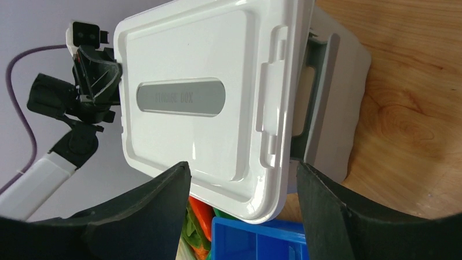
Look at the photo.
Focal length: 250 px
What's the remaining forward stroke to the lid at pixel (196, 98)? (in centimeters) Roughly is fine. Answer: Projected onto the approach axis, the distance from the fingertips to the lid at pixel (196, 98) comes to 12 cm.
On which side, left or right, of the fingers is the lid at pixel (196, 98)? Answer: To line up with the lid at pixel (196, 98), the gripper must shift left.
